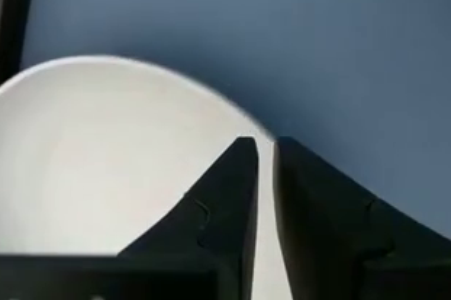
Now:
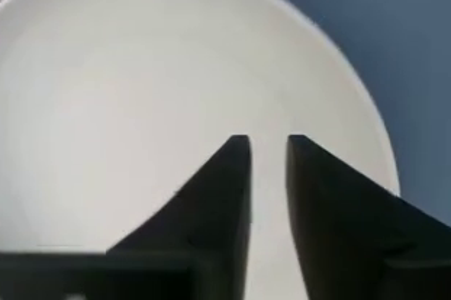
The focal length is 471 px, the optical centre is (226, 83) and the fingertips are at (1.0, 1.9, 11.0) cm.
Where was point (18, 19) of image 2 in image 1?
[0, 120]
